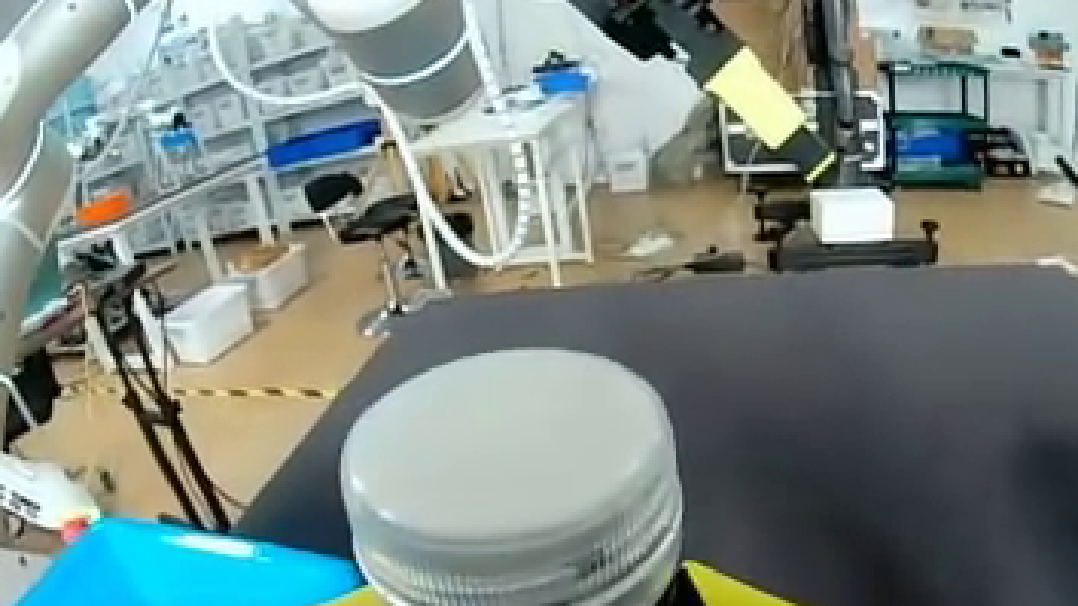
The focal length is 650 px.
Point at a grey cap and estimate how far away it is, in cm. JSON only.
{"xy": [510, 479], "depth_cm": 7.7}
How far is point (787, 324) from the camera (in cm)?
50.0
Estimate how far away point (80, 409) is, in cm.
233.7
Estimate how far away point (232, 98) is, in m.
3.991
